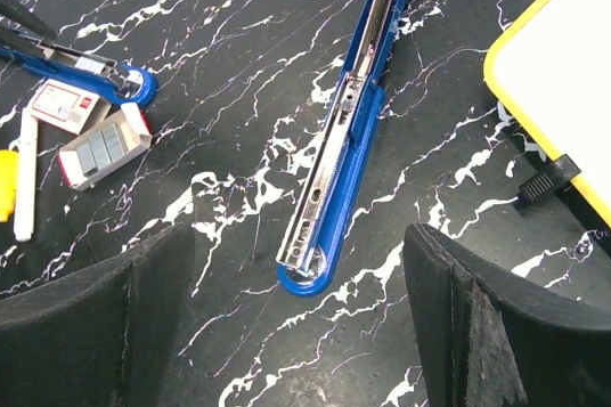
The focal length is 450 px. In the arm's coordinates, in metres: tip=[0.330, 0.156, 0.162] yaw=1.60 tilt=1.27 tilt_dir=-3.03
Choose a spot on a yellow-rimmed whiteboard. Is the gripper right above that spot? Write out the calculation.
Yellow-rimmed whiteboard: at (589, 67)
Spot straight below the gripper: (366, 291)
Offset right in the image ~ 0.135 m
Offset up in the image ~ 0.103 m
Image right, in the arm's axes = (cos(yaw), sin(yaw)) = (cos(1.60), sin(1.60)) = (-0.029, 1.000)
Image up, in the arm's axes = (-sin(yaw), cos(yaw)) = (-1.000, -0.029)
Move = offset right * image right + offset up * image up = 0.135 * (-0.029, 1.000) + 0.103 * (-1.000, -0.029) = (-0.107, 0.132) m
Goal = tip + move = (0.330, 0.156) + (-0.107, 0.132) = (0.223, 0.288) m
Distance to move = sqrt((-0.107)**2 + 0.132**2) = 0.170 m
Lined up (within 0.02 m)? 0.170 >= 0.02, so no
